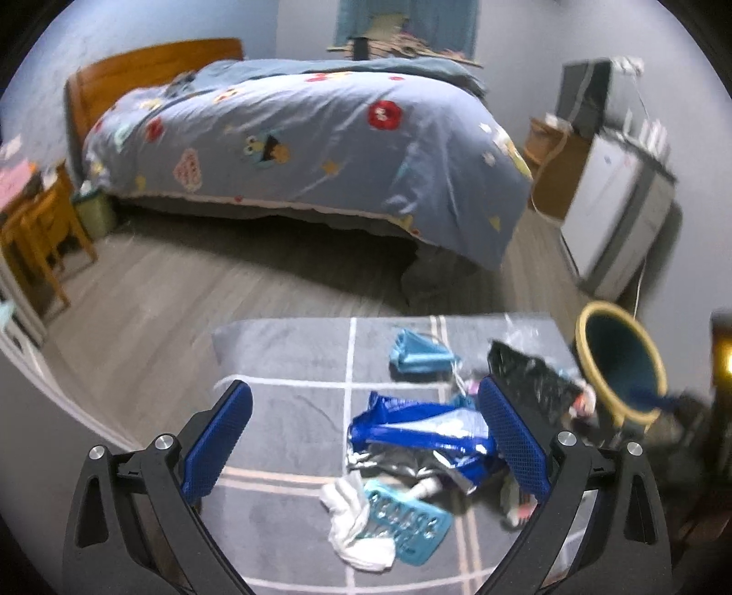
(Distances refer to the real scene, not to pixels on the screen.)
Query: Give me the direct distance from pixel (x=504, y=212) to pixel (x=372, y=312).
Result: Around 399 mm, point to point.
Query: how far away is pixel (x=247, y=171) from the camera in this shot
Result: About 670 mm from the camera.
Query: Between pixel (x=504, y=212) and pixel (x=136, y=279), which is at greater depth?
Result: Pixel (x=136, y=279) lies farther out.
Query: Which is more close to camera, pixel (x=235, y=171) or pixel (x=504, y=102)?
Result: That's pixel (x=235, y=171).
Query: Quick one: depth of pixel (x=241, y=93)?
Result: I'd say 600 mm.
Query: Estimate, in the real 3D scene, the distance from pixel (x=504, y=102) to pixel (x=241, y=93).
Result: Best guess: 2657 mm.
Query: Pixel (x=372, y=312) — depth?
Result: I'd estimate 714 mm.
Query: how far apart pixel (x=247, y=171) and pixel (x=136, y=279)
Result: Around 555 mm.
